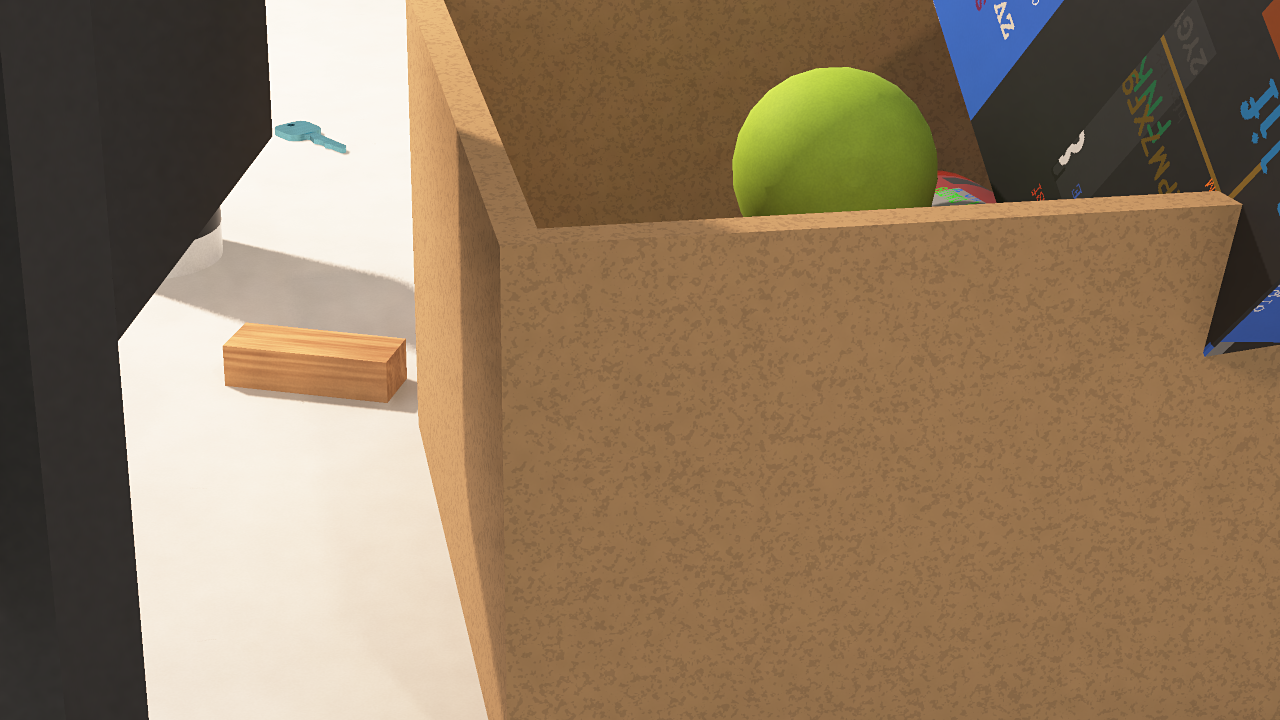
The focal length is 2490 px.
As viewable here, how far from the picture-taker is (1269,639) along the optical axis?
0.73 metres

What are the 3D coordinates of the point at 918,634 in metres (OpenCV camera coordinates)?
(0.080, 0.078, 0.711)

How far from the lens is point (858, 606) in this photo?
0.70 metres

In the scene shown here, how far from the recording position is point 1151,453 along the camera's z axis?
701mm

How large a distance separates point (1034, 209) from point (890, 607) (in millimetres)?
122

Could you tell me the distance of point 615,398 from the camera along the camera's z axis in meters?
0.66

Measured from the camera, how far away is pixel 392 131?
1267 mm

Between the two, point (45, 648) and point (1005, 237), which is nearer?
point (45, 648)

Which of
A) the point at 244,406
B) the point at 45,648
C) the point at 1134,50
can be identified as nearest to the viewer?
the point at 45,648

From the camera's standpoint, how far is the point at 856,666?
71.1 centimetres

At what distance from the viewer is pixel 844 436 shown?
0.68 metres

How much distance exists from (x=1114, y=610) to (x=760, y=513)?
113mm

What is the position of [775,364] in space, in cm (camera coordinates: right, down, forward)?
(3.6, 0.1, 66.9)

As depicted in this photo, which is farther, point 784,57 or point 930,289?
point 784,57

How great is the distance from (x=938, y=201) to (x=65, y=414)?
380 mm

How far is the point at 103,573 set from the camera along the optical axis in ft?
1.82

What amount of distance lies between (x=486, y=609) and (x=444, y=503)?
123 mm
